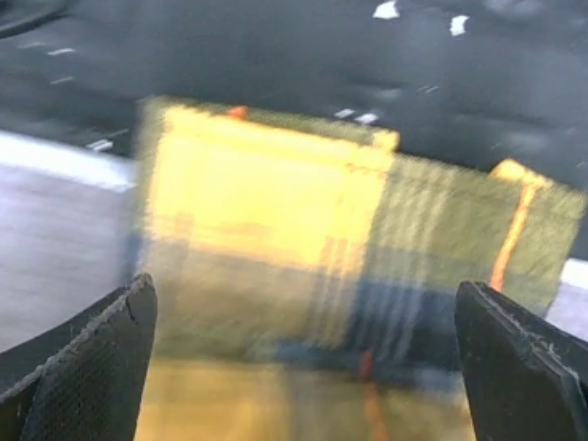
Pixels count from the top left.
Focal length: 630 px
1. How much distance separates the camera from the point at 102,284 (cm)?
19 centimeters
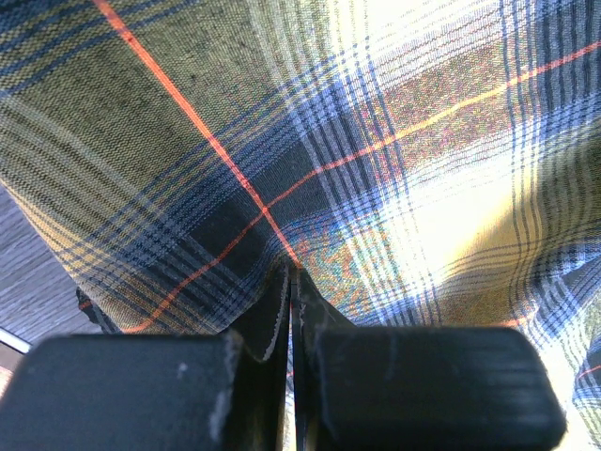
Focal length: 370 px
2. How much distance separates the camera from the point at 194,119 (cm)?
11 centimeters
